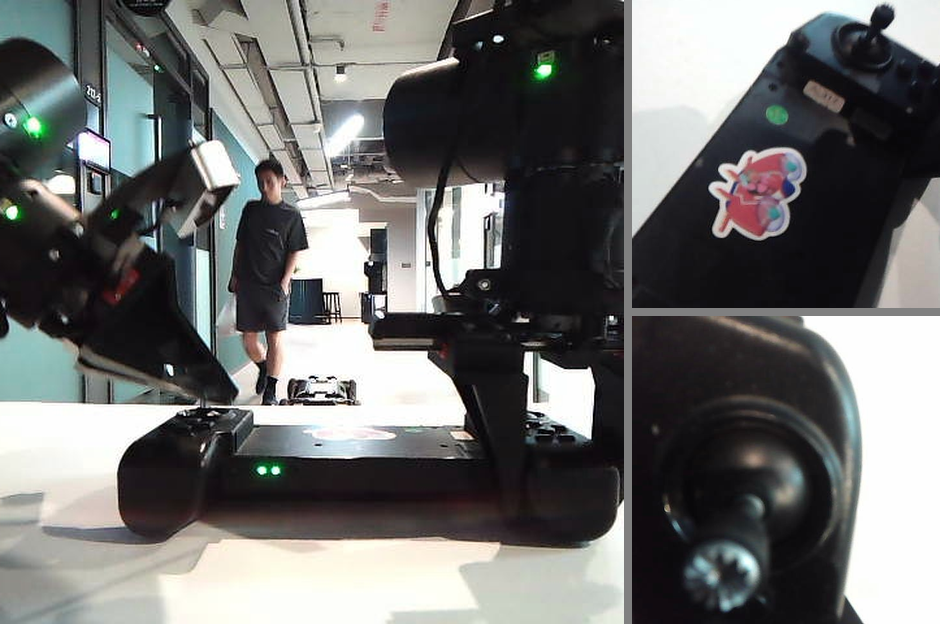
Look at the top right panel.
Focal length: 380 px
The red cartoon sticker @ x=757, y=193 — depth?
15.1 centimeters
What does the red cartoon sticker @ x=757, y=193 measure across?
3.6 centimeters
